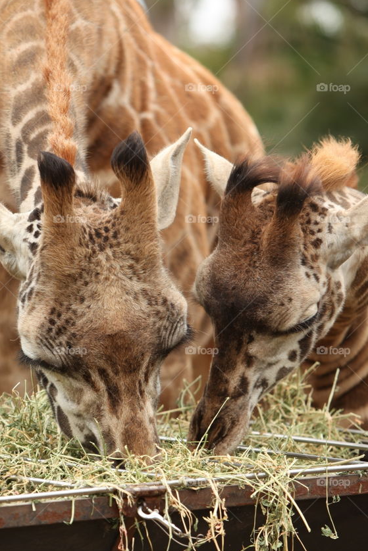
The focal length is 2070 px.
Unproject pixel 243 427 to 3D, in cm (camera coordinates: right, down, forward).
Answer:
(23, 57, 776)

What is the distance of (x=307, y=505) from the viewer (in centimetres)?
617

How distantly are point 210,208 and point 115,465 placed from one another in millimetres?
4837

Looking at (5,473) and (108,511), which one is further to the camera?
(5,473)

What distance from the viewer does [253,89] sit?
36.4m

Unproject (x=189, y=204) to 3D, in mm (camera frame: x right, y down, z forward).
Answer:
(27, -364, 10635)

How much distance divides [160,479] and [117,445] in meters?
1.04

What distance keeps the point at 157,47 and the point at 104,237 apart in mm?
5045

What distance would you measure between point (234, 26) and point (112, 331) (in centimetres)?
4214

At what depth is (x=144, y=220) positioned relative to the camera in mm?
7214

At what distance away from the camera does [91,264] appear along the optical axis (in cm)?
702

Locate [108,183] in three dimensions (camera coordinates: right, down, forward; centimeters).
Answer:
(-36, -44, 990)

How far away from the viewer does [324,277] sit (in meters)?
8.01

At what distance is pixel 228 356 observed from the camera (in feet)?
25.8

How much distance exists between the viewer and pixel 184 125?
11.4 metres

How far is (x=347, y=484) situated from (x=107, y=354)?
1.13 meters

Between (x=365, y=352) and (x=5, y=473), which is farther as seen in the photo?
(x=365, y=352)

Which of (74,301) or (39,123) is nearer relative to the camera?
(74,301)

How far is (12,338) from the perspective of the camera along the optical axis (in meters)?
10.4

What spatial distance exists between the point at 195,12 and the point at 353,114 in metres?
22.9

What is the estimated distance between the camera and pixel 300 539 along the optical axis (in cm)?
611

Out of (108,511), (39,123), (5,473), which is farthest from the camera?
(39,123)

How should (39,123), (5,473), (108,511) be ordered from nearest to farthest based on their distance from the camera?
(108,511), (5,473), (39,123)
